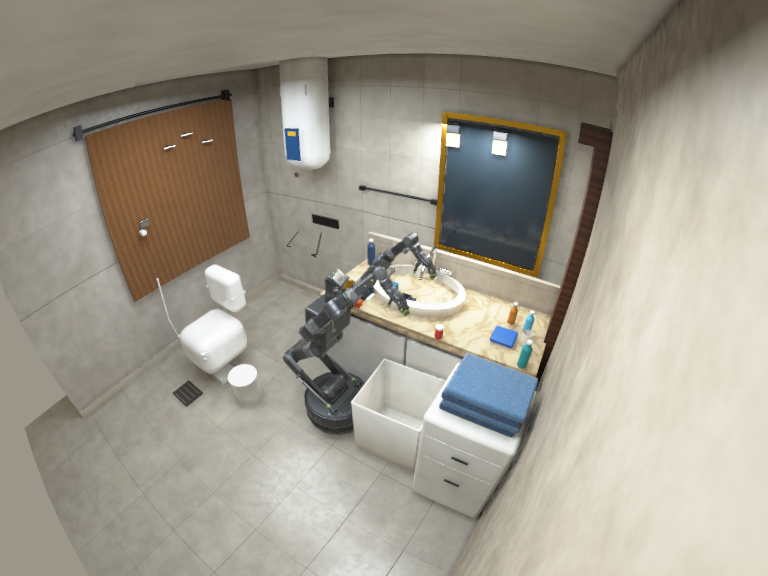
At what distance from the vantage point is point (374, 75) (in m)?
2.583

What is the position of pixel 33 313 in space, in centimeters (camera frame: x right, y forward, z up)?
(-291.3, 189.1, -21.2)

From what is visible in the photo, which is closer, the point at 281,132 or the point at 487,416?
the point at 487,416

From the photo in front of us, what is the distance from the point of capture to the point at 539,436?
1.133 meters

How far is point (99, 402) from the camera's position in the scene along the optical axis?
2.589m

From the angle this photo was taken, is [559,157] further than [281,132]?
No

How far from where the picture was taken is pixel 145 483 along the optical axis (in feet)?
6.712

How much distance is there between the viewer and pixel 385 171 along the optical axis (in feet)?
9.854

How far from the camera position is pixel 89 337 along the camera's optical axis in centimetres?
243.9

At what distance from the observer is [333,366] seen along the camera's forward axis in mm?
2721

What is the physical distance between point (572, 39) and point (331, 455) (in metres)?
2.889

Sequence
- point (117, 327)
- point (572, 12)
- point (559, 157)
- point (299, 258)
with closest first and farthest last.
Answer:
1. point (572, 12)
2. point (559, 157)
3. point (117, 327)
4. point (299, 258)

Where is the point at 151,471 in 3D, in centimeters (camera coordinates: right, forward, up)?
(-187.9, 214.8, -148.3)

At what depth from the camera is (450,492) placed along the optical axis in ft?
6.442

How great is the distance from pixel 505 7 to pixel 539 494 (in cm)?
123.3

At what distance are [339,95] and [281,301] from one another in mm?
2459

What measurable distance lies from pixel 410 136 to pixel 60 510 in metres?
4.372

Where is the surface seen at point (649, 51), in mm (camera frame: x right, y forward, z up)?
(688, 581, 612)

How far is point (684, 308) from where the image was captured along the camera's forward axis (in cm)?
27.8

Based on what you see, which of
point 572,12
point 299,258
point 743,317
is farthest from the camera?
point 299,258

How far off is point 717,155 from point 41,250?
11.511 ft

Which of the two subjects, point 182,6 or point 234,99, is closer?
point 182,6

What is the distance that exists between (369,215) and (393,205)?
0.304 m
